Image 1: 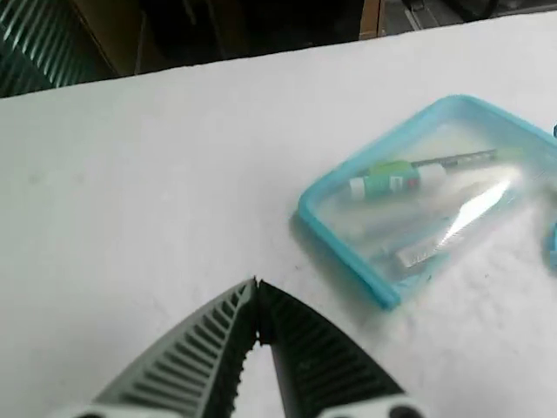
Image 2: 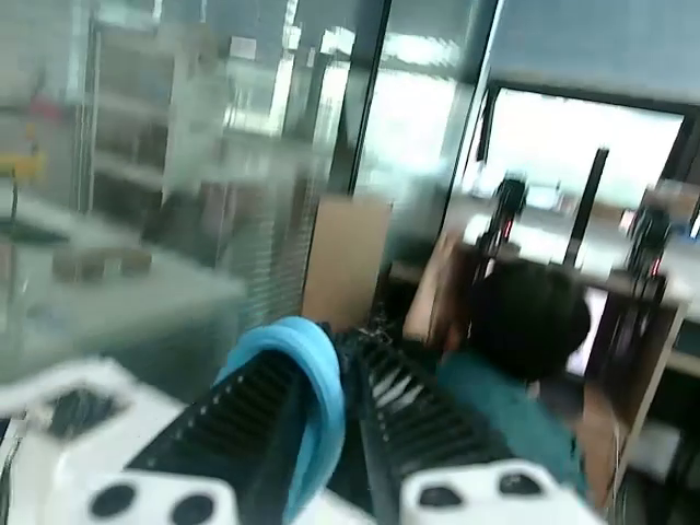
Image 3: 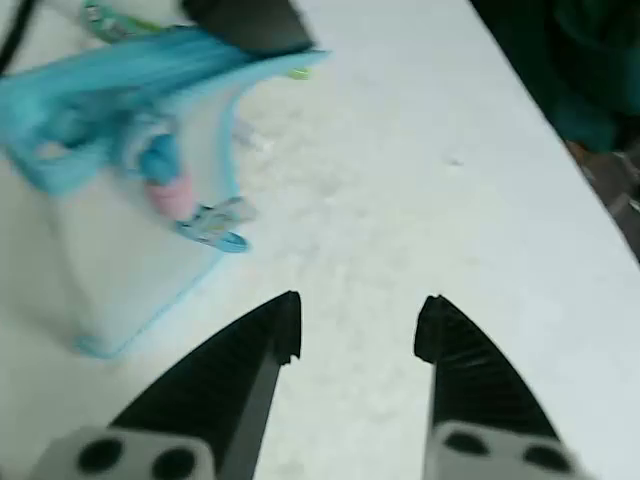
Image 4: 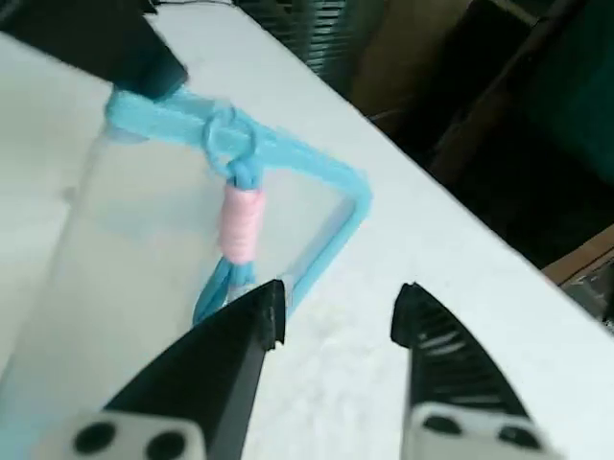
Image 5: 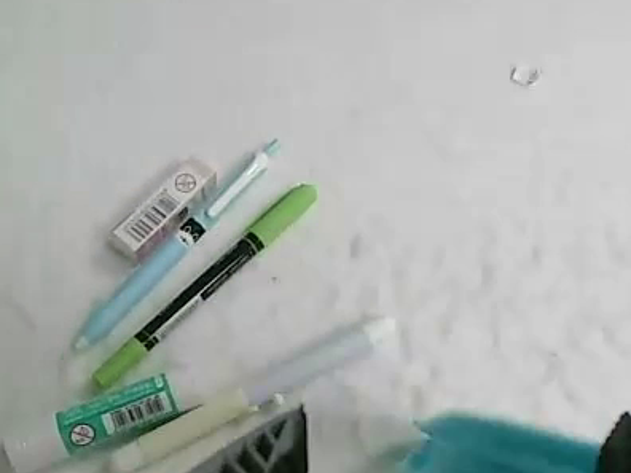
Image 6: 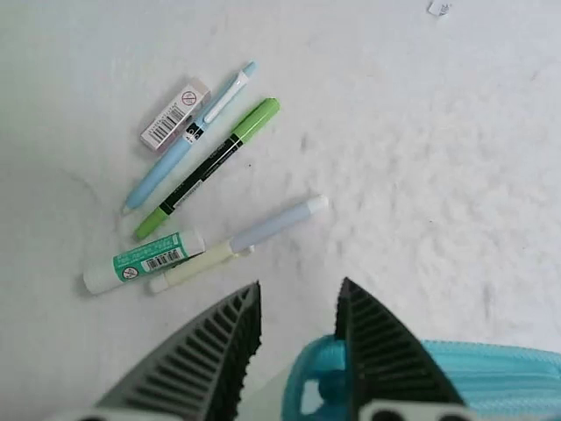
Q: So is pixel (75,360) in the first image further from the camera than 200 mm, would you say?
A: Yep.
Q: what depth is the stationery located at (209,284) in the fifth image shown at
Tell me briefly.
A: 346 mm from the camera.
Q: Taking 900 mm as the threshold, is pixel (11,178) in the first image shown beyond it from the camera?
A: Nope.
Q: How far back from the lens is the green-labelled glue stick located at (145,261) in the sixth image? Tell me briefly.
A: 271 mm from the camera.
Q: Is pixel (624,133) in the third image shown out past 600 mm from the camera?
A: Yep.
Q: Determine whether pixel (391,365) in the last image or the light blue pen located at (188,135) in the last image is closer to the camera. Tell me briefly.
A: Pixel (391,365) in the last image is closest.
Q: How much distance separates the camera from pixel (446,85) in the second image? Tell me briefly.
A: It's roughly 1648 mm from the lens.
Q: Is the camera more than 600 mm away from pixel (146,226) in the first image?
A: Nope.
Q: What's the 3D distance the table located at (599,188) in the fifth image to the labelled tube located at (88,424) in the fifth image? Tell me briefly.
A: Around 291 mm, point to point.
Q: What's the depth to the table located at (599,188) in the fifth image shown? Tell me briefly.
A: The camera is 398 mm from the table located at (599,188) in the fifth image shown.
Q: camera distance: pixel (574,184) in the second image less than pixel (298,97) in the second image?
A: Nope.
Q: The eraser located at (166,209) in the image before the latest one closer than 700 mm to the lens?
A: Yep.
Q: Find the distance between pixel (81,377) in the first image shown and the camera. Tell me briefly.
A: Estimated at 296 mm.
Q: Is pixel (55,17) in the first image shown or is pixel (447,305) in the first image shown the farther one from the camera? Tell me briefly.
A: Pixel (55,17) in the first image shown, I'd say.
